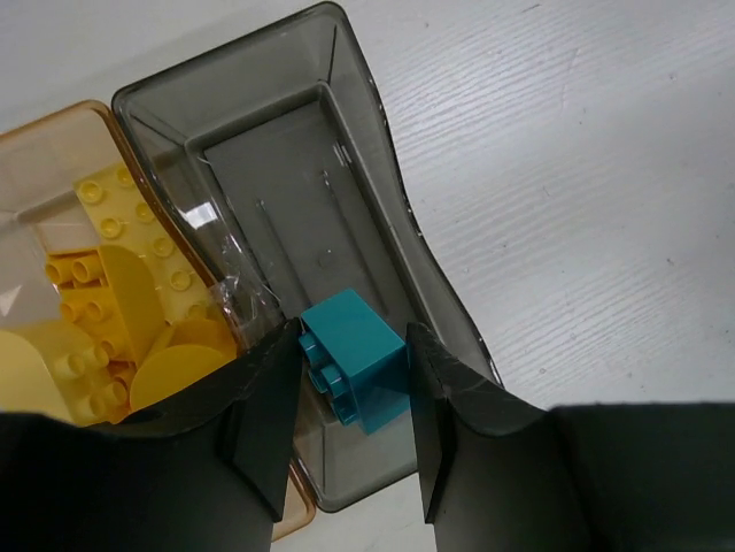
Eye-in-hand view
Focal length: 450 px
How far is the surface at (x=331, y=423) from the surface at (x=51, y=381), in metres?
0.118 m or so.
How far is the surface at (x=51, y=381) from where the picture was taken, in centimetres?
Somewhere near 14.8 cm.
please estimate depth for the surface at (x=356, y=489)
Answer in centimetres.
Close to 16.5 cm.
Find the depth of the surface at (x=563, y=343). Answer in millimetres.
Somewhere near 235 mm.
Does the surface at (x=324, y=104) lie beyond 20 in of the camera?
No.
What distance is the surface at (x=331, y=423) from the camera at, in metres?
Its depth is about 0.218 m.
